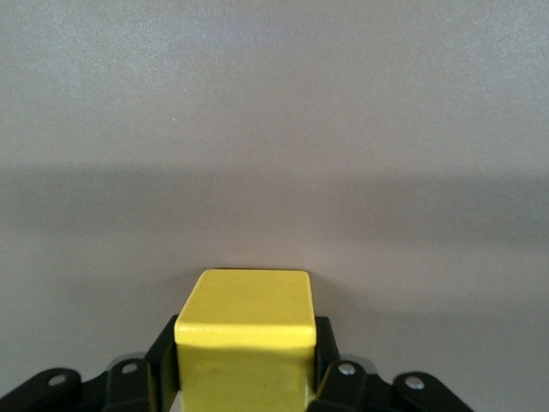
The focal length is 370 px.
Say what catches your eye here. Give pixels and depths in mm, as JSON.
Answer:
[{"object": "yellow block", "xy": [245, 353], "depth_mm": 130}]

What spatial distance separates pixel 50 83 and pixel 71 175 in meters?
0.042

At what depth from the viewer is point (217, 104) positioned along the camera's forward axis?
16.2 centimetres

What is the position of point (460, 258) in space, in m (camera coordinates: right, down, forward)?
(0.084, 0.024, 0.167)

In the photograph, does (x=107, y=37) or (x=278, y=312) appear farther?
(x=107, y=37)

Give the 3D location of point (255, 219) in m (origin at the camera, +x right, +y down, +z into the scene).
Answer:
(-0.009, 0.006, 0.172)

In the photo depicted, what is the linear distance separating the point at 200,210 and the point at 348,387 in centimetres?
10.1

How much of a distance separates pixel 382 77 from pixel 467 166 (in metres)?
0.053

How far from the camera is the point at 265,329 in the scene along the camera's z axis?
0.426ft

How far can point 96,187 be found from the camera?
0.578 feet

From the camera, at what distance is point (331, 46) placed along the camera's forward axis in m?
0.152

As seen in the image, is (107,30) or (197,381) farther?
(107,30)

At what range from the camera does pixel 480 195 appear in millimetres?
159

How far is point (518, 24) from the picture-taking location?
0.143m

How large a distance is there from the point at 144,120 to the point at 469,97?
140mm

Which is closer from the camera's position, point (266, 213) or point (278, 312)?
point (278, 312)

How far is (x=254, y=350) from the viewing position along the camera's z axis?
0.426 feet

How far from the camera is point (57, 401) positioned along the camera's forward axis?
0.101 m
